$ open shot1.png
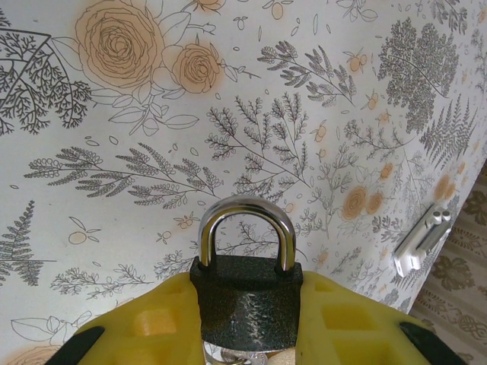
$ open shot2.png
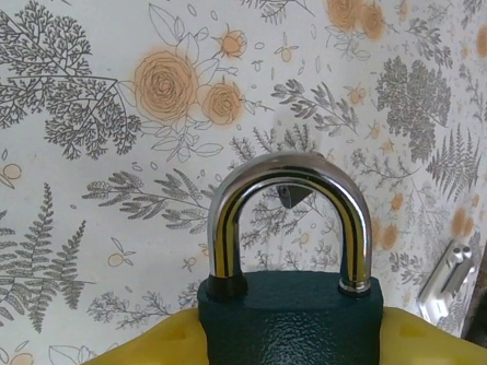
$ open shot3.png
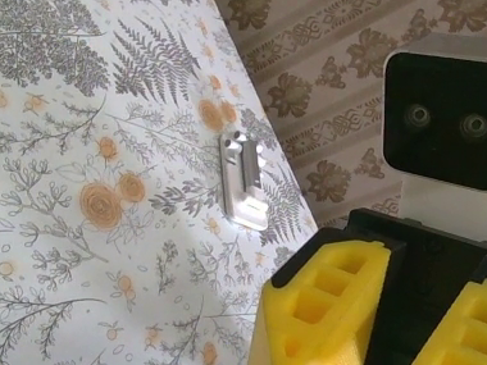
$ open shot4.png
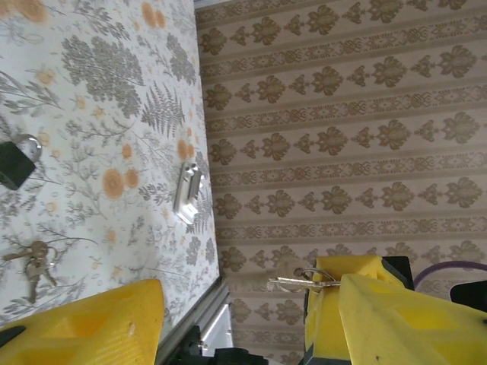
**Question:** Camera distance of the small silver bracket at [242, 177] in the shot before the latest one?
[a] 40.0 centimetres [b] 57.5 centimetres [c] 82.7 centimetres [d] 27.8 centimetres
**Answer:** b

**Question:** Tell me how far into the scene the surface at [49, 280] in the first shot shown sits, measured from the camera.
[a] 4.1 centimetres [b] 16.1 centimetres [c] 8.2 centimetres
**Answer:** b

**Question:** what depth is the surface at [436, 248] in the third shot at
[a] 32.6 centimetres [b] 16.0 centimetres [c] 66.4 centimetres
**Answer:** b

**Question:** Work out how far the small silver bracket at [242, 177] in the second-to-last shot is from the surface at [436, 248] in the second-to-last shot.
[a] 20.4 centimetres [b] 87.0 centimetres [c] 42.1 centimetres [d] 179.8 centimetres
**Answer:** c

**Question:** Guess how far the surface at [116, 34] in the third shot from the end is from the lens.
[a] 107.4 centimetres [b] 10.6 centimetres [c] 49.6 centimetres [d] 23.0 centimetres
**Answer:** d

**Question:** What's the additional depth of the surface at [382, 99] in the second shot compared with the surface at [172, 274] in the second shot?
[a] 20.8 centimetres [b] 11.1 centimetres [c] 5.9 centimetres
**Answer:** b

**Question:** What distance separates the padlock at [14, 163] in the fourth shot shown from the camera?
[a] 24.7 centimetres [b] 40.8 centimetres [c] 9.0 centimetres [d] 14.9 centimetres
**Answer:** a

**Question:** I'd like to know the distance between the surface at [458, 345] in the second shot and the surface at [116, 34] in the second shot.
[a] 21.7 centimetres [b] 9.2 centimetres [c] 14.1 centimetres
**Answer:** a

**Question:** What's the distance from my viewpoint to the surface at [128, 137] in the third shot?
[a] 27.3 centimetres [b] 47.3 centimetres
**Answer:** b

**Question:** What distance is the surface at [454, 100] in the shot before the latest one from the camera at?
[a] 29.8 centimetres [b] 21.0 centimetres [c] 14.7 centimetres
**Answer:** c

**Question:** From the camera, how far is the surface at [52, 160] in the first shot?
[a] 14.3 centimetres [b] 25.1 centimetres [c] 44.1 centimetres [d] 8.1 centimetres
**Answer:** a

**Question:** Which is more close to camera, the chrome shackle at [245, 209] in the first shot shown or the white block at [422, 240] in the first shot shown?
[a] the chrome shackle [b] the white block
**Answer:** a

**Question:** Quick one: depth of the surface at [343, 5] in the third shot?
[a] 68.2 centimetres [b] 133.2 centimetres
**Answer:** a

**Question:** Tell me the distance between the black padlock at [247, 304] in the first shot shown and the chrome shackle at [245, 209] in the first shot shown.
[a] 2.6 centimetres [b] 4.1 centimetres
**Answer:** a

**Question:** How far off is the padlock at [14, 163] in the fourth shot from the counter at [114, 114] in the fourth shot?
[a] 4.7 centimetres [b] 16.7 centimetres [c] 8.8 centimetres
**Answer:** b

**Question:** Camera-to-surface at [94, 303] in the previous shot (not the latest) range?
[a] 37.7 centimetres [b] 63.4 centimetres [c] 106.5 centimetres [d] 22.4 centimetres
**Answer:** a

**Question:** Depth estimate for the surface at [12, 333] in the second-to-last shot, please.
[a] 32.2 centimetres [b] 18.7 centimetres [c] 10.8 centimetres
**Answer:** a

